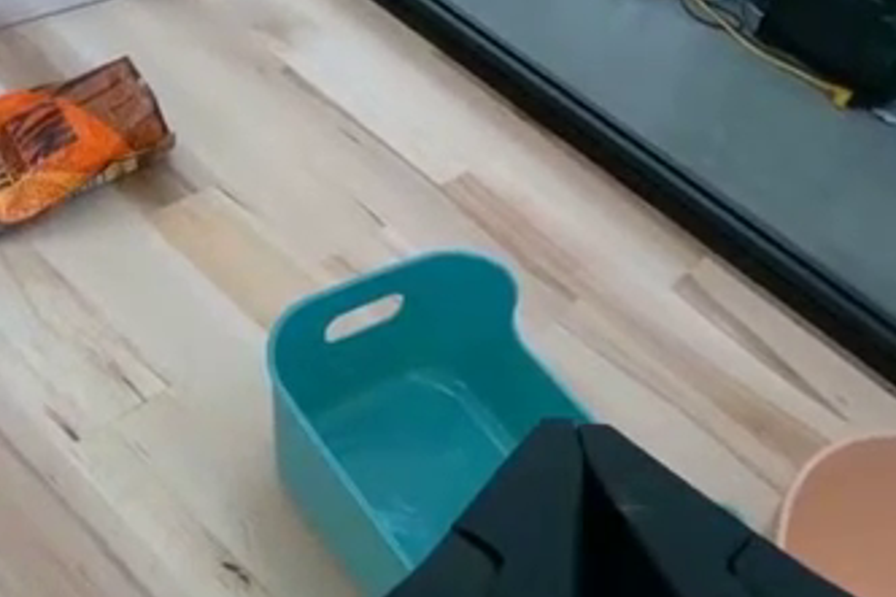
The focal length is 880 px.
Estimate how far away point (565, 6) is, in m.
2.682
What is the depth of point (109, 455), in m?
0.295
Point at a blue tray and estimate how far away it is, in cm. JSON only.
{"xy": [416, 395], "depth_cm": 34.5}
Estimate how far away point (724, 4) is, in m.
2.991
